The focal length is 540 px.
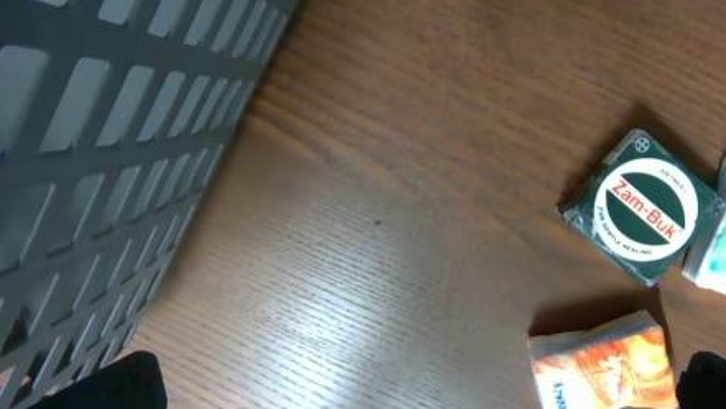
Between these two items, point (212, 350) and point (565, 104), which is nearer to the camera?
point (565, 104)

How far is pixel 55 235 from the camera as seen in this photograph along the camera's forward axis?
0.577 ft

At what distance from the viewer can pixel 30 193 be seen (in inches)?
5.96

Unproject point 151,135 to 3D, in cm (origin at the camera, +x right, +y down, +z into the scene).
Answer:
(-7.8, -2.6, 20.7)

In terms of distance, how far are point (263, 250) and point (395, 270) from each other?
82 millimetres

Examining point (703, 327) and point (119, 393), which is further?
point (703, 327)

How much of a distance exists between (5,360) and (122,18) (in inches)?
4.64

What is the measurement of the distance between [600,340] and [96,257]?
0.816 feet

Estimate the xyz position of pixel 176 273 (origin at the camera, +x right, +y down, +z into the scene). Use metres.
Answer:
(-0.116, 0.043, 0.350)

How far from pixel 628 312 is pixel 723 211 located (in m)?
0.081

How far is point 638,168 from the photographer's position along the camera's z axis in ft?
0.887

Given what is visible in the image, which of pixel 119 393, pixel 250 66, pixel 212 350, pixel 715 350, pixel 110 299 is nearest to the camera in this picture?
pixel 119 393

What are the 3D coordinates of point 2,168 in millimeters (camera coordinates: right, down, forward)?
(-85, -9, 135)

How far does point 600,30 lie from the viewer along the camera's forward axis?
0.289 meters

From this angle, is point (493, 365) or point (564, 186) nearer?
point (564, 186)

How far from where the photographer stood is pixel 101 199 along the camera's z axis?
19.5 centimetres

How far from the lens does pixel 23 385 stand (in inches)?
8.20

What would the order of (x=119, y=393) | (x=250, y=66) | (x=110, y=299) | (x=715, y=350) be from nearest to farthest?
(x=119, y=393) → (x=110, y=299) → (x=250, y=66) → (x=715, y=350)

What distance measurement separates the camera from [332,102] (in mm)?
320

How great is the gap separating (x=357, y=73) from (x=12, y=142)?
0.209m

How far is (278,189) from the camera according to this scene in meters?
0.332

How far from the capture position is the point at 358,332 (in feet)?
1.099

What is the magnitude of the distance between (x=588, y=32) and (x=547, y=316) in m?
0.168
